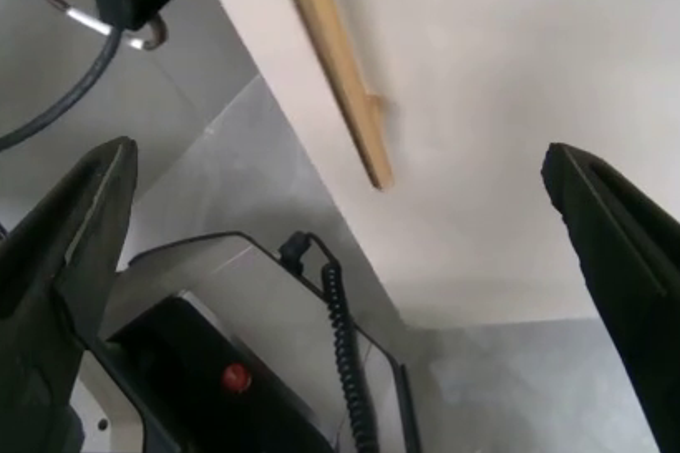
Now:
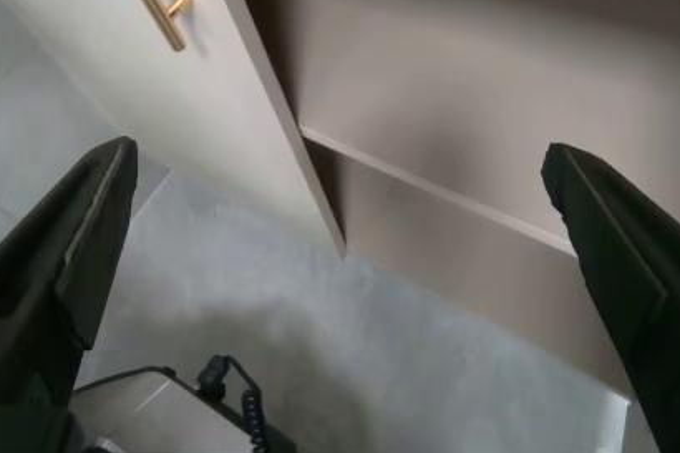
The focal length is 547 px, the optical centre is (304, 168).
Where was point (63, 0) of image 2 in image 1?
out of view
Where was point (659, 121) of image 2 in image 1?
out of view
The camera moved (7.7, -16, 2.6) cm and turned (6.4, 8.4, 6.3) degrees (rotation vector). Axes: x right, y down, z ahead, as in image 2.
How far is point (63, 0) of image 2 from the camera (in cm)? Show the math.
Same point in image 1: out of view, so can't triangulate
Depth by eye ≈ 54.1 cm
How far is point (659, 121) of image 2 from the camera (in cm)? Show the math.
Same point in image 1: out of view, so can't triangulate
Depth by eye ≈ 45.4 cm
